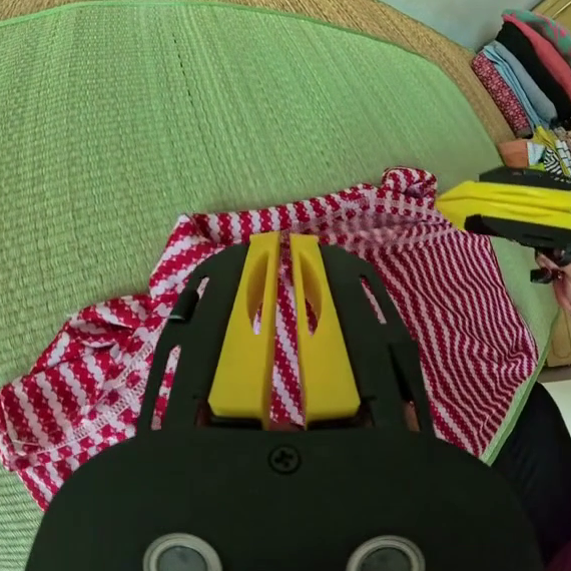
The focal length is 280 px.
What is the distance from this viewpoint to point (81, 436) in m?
0.18

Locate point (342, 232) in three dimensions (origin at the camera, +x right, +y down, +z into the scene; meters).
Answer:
(0.067, -0.061, 0.325)

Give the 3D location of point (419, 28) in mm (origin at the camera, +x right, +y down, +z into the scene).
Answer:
(555, -1014, 766)

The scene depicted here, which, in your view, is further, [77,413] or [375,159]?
[375,159]

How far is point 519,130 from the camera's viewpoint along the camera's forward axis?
0.87m

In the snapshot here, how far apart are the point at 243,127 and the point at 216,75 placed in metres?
0.10

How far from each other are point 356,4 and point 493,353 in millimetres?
1009

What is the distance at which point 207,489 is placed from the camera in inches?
1.86

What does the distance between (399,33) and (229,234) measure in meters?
0.96

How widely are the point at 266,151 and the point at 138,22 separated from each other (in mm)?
305

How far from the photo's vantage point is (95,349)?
0.631 feet

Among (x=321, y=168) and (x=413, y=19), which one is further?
(x=413, y=19)

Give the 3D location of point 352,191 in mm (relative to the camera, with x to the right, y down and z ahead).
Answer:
(82, -113, 329)

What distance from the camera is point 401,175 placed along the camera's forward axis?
0.34 metres

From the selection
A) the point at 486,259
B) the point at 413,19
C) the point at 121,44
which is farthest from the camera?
the point at 413,19

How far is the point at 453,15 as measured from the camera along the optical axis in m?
0.80

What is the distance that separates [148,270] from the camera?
0.24 m

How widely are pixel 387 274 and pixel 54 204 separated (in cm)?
37.9

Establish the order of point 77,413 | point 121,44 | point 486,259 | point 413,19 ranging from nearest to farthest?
point 77,413, point 121,44, point 486,259, point 413,19

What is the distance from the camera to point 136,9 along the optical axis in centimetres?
27.1

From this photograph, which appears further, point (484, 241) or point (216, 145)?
point (484, 241)

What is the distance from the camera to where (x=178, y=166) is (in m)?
0.27

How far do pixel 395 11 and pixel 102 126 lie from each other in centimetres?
119.2
